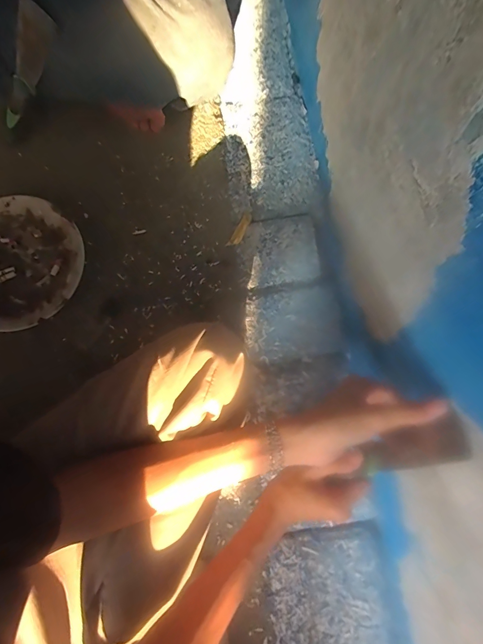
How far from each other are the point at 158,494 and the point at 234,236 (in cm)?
35.2

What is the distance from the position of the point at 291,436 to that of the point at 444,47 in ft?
1.071

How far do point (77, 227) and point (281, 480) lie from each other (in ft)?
1.410

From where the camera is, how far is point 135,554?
331 millimetres

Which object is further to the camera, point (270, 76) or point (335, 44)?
point (270, 76)

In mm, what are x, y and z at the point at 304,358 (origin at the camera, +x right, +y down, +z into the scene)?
(85, 51, 490)

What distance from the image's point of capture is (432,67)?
28.8cm

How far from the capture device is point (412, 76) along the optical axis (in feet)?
1.021

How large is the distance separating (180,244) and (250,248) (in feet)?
0.331

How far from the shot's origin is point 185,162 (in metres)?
0.538

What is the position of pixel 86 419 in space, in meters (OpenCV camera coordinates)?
(-0.153, 0.096, 0.337)

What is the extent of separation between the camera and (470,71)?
252mm

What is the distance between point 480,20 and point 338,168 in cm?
24.2

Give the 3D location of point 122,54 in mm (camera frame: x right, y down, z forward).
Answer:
(-169, -376, 498)

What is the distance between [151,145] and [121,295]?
0.771 ft

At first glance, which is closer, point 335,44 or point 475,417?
point 475,417

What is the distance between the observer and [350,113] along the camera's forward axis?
16.92 inches

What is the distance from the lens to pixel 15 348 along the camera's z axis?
1.540 feet

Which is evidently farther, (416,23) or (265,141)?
(265,141)

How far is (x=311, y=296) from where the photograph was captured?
20.02 inches

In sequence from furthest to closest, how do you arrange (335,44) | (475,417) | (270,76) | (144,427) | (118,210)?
(270,76) → (118,210) → (335,44) → (144,427) → (475,417)

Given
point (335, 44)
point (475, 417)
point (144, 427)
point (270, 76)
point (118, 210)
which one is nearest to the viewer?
point (475, 417)

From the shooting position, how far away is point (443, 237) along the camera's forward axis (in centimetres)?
29.3
